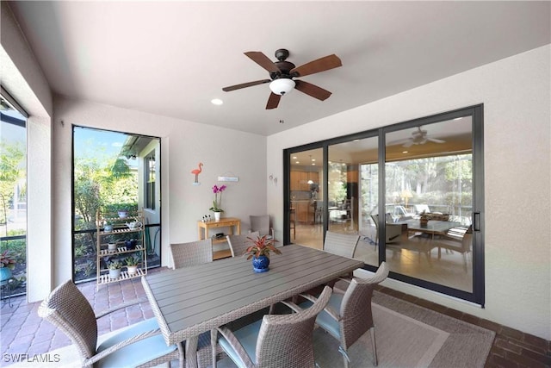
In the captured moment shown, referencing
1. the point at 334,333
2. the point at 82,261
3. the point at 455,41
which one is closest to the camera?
the point at 334,333

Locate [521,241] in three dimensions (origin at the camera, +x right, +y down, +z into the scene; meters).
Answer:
(2.50, 0.59, 2.25)

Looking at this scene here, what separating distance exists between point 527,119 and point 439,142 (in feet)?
2.73

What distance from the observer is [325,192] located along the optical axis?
444 centimetres

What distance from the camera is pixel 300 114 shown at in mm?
4012

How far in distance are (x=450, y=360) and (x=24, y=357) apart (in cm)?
371

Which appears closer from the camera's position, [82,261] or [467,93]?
[467,93]

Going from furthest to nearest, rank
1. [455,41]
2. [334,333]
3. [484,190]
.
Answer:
[484,190] → [455,41] → [334,333]

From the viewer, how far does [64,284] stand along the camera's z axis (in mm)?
1415

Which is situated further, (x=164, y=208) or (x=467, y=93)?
(x=164, y=208)

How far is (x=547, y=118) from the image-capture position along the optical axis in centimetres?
212

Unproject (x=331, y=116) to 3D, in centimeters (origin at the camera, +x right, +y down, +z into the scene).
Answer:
(104, -124, 409)

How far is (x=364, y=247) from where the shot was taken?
388cm

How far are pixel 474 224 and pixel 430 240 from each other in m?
0.70

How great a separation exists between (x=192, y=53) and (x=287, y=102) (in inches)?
64.4

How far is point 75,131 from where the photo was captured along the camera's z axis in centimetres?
338

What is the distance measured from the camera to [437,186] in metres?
3.00

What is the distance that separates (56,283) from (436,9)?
5.34 metres

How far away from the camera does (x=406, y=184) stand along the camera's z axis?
3.29 meters

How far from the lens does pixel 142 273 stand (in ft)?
11.9

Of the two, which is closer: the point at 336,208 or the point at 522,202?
the point at 522,202

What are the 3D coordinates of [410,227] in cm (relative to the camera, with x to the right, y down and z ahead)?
(204, 67, 335)

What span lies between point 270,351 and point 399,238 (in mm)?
2987
